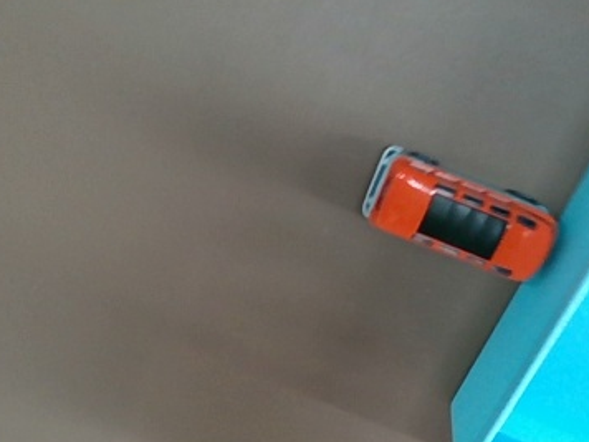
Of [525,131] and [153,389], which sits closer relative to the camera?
[525,131]

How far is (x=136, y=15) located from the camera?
422 millimetres

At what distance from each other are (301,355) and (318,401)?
41mm

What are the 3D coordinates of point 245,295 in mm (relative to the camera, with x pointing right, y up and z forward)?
(-35, -55, 466)

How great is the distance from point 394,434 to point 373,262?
0.142 meters

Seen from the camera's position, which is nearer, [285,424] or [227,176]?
[227,176]

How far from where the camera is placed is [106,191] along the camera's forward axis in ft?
1.485

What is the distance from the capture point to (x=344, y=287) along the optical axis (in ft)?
1.506

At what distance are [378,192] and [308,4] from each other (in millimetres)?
126

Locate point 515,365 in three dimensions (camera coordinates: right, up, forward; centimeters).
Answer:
(14.3, -9.3, 40.7)

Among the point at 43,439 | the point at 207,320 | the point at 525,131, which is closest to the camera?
the point at 525,131

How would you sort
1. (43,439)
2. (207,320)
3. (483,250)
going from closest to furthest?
(483,250) → (207,320) → (43,439)

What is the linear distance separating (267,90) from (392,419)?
0.262 m

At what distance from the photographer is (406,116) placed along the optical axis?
1.400 feet

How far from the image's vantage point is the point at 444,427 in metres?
0.483

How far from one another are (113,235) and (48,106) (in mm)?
97

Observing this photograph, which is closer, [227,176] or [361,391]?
[227,176]

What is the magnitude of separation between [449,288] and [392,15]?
0.188m

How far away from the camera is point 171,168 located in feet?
1.462

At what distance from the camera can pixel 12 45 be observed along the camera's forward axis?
432mm

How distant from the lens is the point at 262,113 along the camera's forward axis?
0.432 m

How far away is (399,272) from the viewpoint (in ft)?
1.490

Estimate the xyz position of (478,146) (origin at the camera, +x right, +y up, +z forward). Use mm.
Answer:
(122, 49, 428)
